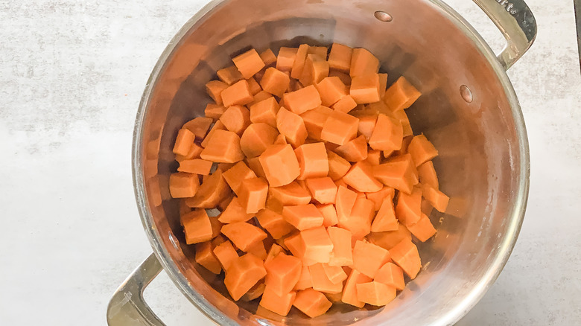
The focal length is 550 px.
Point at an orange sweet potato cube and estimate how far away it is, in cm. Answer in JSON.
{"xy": [223, 148], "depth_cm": 33.3}
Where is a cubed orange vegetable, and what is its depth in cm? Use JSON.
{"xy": [243, 275], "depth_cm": 31.9}
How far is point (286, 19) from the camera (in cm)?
34.2
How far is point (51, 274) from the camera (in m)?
0.390
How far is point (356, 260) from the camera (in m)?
0.334
